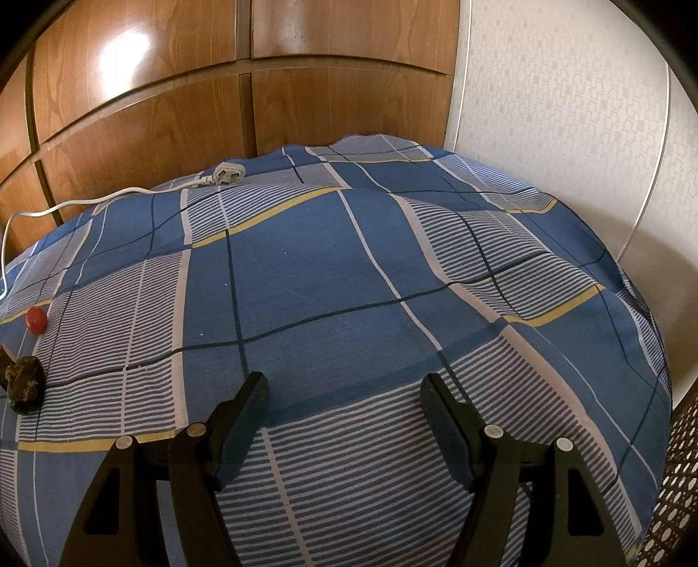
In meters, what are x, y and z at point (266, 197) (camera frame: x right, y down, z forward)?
(-0.063, -0.088, 0.203)

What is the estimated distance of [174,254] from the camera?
188 millimetres

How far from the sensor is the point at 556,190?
0.287 metres

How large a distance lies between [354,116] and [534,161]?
31.3 cm

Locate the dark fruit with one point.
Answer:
(24, 382)

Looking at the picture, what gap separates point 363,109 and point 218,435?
487mm

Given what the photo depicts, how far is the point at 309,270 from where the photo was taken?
6.94 inches

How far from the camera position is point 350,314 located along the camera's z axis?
0.151m

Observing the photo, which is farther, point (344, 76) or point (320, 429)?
point (344, 76)

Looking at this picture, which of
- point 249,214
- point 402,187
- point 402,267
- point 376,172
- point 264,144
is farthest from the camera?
point 264,144

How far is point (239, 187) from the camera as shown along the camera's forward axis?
0.210 metres

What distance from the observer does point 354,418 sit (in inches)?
4.29

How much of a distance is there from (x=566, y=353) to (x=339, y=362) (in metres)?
0.147

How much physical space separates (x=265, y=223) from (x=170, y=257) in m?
0.085

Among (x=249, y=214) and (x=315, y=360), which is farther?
(x=249, y=214)

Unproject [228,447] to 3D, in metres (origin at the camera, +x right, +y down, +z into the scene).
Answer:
(-0.034, 0.043, 0.068)

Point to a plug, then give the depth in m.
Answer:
(228, 175), 0.261 m

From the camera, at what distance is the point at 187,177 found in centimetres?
31.0

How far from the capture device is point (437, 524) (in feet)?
0.244

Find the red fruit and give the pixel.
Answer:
(36,319)
